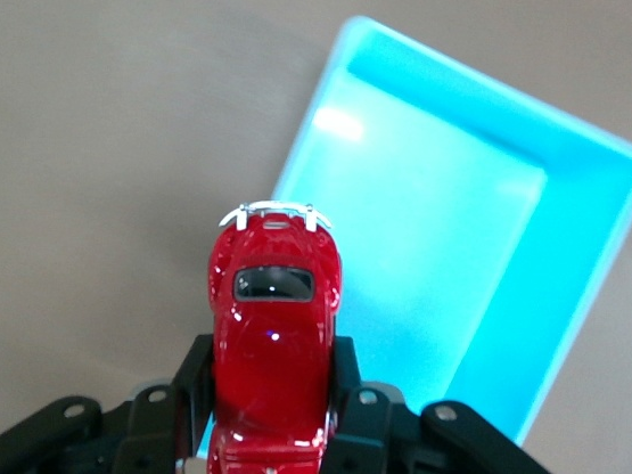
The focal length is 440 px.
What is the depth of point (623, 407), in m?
0.443
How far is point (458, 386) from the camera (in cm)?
40.9
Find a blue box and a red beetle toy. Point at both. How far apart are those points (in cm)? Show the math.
Blue box: at (577, 302), depth: about 32.9 cm
Red beetle toy: at (275, 349), depth: about 12.5 cm
Gap across the image: about 21.6 cm
Depth gap = 32.9 - 12.5 = 20.4 cm
Distance = sqrt(gap across the image^2 + depth gap^2) = sqrt(21.6^2 + 20.4^2) = 29.7 cm
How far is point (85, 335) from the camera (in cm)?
38.4
